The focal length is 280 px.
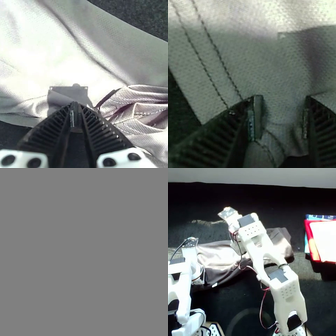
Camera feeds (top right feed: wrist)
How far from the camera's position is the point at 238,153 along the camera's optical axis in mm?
111

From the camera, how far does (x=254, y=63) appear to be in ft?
0.414

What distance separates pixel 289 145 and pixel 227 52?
0.178 ft

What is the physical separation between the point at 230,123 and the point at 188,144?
0.065ft

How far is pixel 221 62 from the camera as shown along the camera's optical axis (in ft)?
0.416

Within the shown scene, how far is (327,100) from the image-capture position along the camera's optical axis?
0.132 meters

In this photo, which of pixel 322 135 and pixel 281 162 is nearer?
pixel 322 135

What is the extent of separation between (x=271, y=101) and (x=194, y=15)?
0.051 m

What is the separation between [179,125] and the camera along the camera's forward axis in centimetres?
14.8

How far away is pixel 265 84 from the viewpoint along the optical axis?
0.128 meters

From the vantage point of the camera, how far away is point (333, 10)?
11.8 cm

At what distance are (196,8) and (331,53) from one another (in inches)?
2.45

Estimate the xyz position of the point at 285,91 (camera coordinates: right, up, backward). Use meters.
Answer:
(0.016, -0.003, -0.130)

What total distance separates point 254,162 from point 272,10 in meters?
0.070

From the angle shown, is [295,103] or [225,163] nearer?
[225,163]

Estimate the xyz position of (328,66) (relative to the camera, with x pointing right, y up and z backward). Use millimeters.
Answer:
(35, 8, -125)

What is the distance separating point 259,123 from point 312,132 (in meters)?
0.030

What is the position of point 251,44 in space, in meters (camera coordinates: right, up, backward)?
(0.000, 0.017, -0.124)

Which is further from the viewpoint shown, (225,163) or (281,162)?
(281,162)

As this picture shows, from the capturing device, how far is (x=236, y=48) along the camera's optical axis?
0.125 m

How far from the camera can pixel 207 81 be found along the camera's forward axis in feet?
0.421
